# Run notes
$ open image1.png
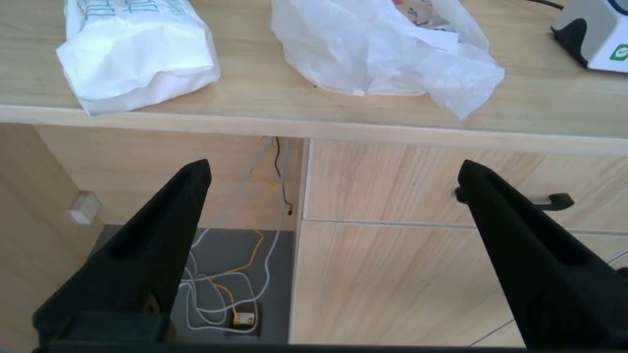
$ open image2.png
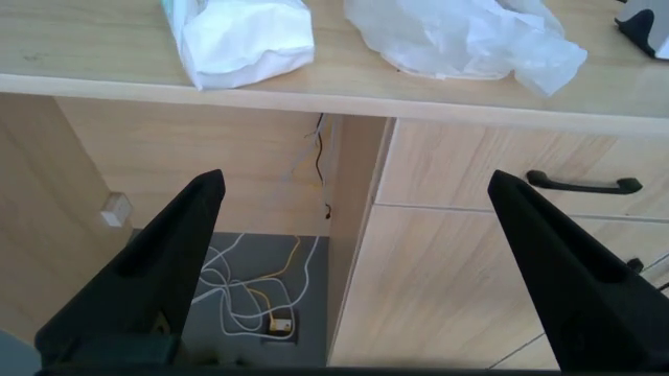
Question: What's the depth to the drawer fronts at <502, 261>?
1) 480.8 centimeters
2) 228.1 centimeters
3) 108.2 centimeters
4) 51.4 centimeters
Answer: 4

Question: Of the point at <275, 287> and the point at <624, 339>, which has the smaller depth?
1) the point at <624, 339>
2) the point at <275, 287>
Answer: 1

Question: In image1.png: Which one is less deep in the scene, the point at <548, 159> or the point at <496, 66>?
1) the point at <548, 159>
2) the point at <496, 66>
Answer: 2

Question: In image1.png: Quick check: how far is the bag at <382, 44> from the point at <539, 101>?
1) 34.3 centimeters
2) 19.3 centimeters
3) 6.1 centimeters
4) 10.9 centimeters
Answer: 2

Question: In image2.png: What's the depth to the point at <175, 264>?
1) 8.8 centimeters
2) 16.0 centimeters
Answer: 1

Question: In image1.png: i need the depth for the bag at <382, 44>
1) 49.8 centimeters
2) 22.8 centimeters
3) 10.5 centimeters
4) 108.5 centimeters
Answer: 2

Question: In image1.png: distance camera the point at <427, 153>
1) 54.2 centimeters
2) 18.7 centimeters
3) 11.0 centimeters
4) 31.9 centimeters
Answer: 4

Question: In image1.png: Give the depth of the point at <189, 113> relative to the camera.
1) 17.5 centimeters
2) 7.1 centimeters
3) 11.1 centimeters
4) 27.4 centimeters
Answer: 4

